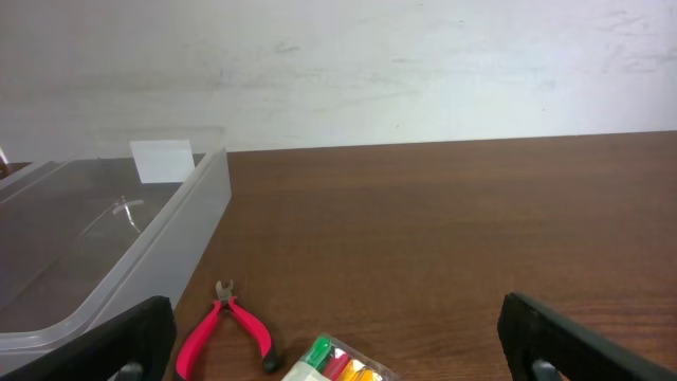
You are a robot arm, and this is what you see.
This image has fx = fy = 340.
Q: How far does the TCP still need to travel forward to reach the level of the red-handled pliers at (x=252, y=324)? Roughly is fine.
A: 14 cm
Q: Say whether the arm needs to shift left or right to align with the red-handled pliers at (x=252, y=324).
A: Left
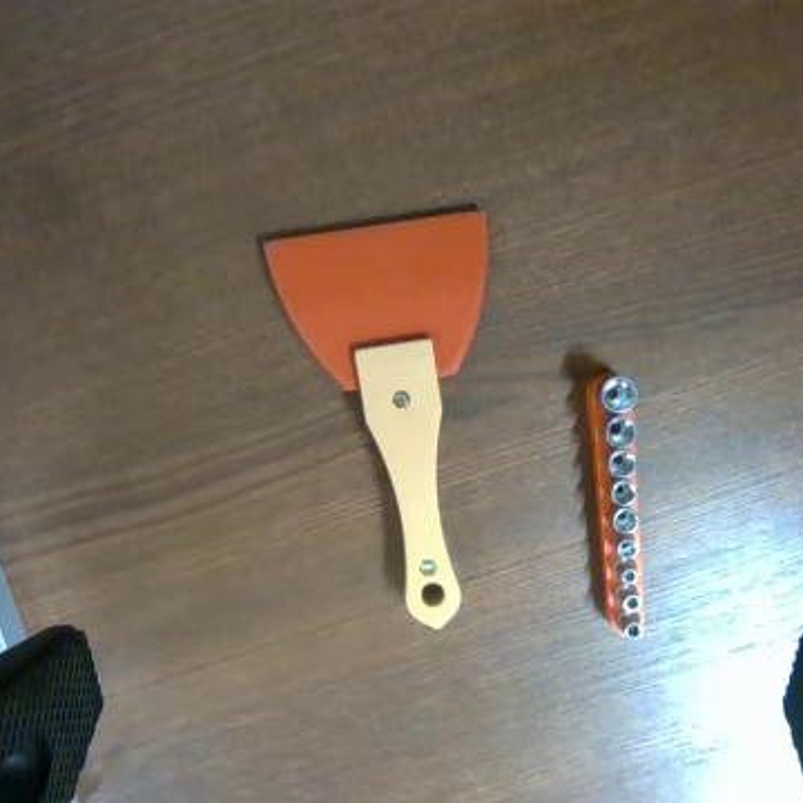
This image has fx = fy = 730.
Q: How far does the TCP still need to travel forward to reach the level of the orange scraper at (x=380, y=282)? Roughly is fine.
A: 24 cm
Q: Say whether the arm needs to shift left or right to align with the orange scraper at (x=380, y=282).
A: Left
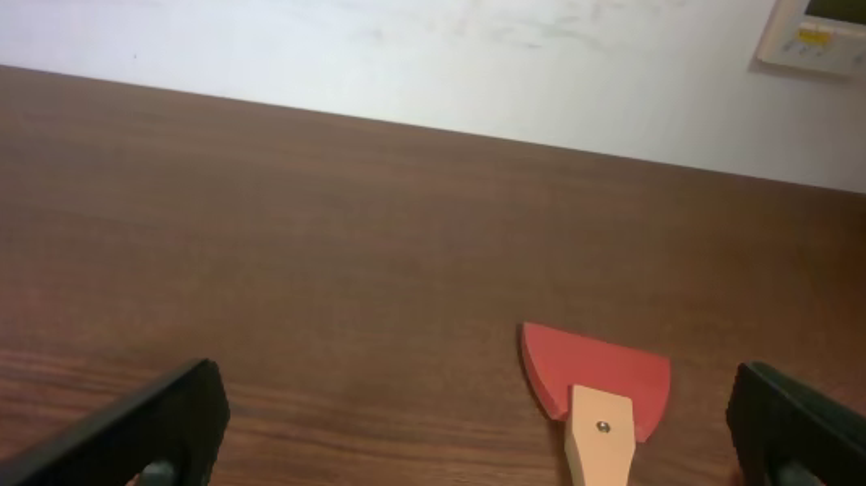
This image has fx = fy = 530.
Q: How far does the TCP still need to travel forward to reach the level of the orange scraper at (x=600, y=381)? Roughly is fine.
A: 17 cm
Q: Say whether the arm needs to shift left or right to align with the orange scraper at (x=600, y=381).
A: Right
